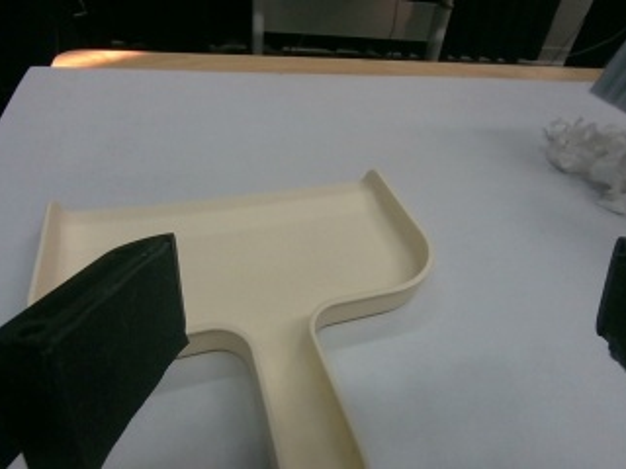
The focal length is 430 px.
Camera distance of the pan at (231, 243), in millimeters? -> 226 mm
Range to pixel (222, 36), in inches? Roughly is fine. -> 68 in
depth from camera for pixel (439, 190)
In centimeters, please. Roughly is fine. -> 28 cm
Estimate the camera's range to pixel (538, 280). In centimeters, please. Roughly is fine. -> 22 cm
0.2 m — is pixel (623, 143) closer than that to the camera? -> no
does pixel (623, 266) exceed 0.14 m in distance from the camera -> no
